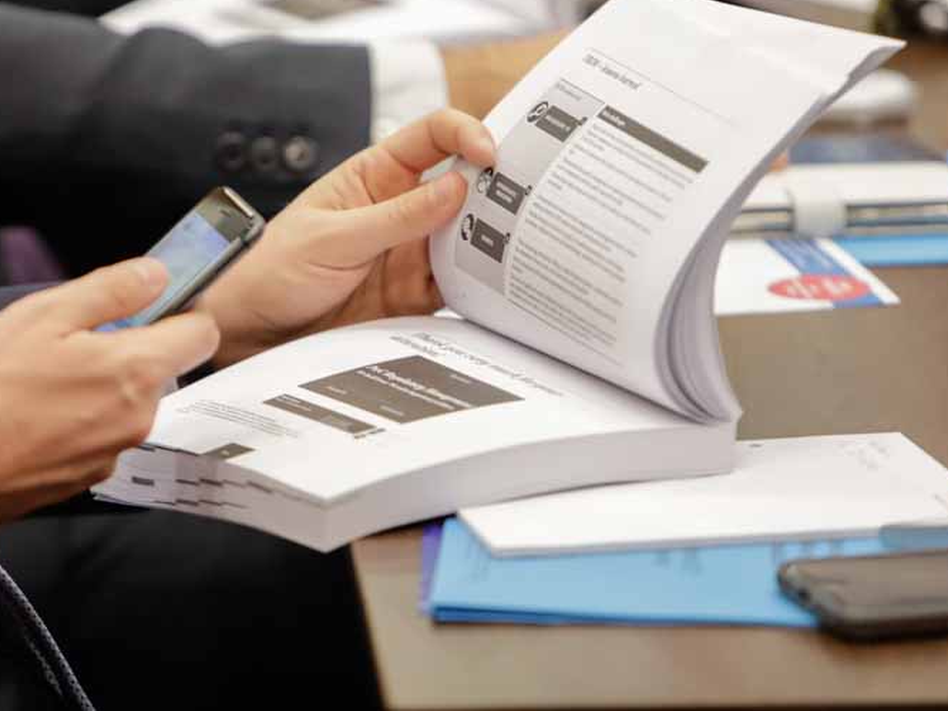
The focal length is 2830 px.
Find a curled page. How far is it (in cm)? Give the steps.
Pixel: (628, 185)
Opposite edges: (521, 339), (748, 14)
Apparent size = sqrt((748 - 521)**2 + (339 - 14)**2) = 396 px
Physical size ~ 19.3 cm
Depth = focal length * physical size / apparent size = 2830 * 19.3 / 396 = 137.9 cm
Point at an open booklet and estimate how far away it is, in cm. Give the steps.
Pixel: (528, 295)
Opposite edges: (238, 522), (853, 33)
Apparent size = sqrt((853 - 238)**2 + (522 - 33)**2) = 786 px
Physical size ~ 38.1 cm
Depth = focal length * physical size / apparent size = 2830 * 38.1 / 786 = 137.2 cm
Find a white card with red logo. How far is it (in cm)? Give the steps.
Pixel: (794, 279)
Opposite edges: (718, 275), (898, 297)
Apparent size = sqrt((898 - 718)**2 + (297 - 275)**2) = 181 px
Physical size ~ 10.4 cm
Depth = focal length * physical size / apparent size = 2830 * 10.4 / 181 = 162.6 cm
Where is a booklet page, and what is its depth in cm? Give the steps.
Pixel: (399, 407)
Opposite edges: (160, 415), (693, 424)
Apparent size = sqrt((693 - 160)**2 + (424 - 415)**2) = 533 px
Physical size ~ 26.2 cm
Depth = focal length * physical size / apparent size = 2830 * 26.2 / 533 = 139.1 cm
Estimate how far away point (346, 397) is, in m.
1.398
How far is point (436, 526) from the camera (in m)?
1.335
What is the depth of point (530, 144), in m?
1.432
